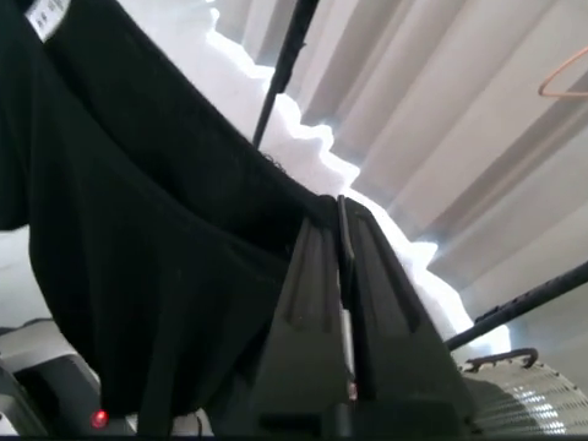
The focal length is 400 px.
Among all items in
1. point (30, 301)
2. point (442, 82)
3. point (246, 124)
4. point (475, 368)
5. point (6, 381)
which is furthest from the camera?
point (246, 124)

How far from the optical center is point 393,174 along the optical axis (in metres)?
1.34

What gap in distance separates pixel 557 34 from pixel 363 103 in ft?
2.02

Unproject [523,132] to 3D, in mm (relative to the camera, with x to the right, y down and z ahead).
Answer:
(583, -223, 982)

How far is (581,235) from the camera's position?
0.95 meters

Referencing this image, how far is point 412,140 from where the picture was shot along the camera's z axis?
124.4 cm

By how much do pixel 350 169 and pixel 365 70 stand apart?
0.36m

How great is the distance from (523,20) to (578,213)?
18.93 inches

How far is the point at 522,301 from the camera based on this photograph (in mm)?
678

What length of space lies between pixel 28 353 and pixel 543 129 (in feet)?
3.89

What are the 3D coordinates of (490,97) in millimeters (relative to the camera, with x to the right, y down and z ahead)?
(514, -322, 1014)

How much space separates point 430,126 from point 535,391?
0.75 metres

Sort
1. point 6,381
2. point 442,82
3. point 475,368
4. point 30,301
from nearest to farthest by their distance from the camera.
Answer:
point 6,381 < point 475,368 < point 30,301 < point 442,82

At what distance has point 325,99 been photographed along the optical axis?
4.841 ft

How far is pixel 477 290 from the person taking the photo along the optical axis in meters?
1.23

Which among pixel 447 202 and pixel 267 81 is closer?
pixel 447 202

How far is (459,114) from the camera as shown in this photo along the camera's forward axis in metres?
1.10

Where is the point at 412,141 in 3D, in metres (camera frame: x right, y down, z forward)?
(0.376, -0.251, 1.245)

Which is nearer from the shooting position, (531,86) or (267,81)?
(531,86)

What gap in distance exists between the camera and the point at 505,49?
94.8cm

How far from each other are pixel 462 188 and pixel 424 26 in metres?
0.47

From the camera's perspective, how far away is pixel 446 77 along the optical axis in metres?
1.09

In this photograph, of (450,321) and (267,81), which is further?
(267,81)
